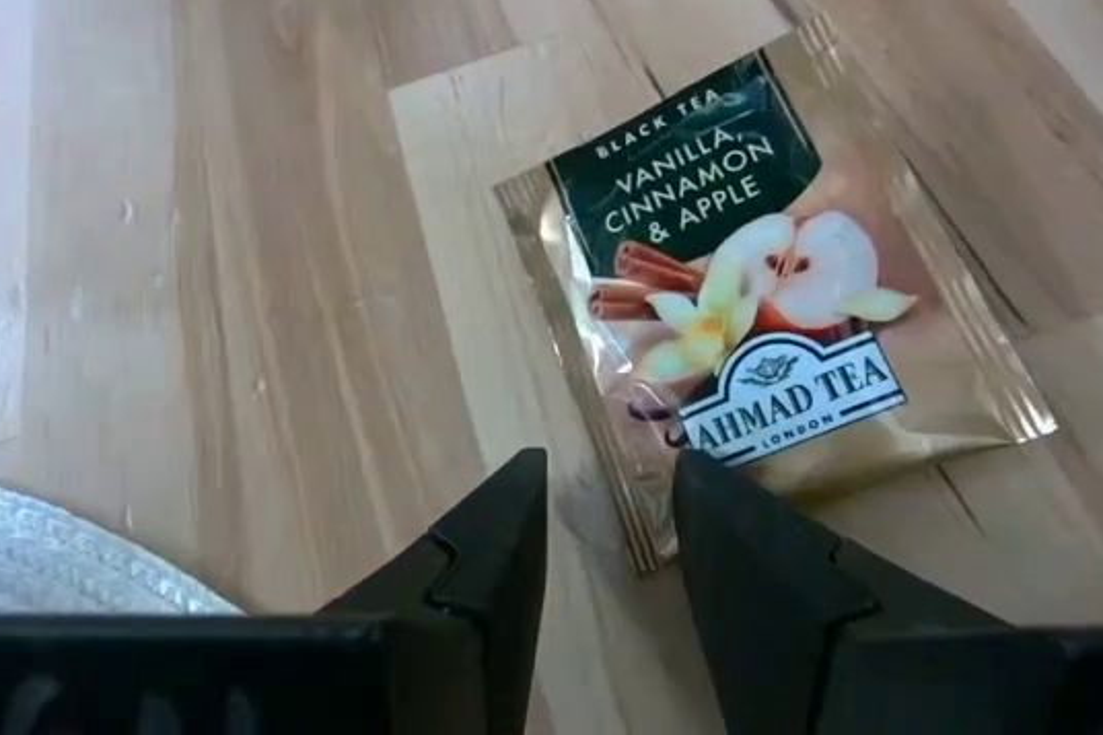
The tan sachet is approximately 6.9 cm in width.
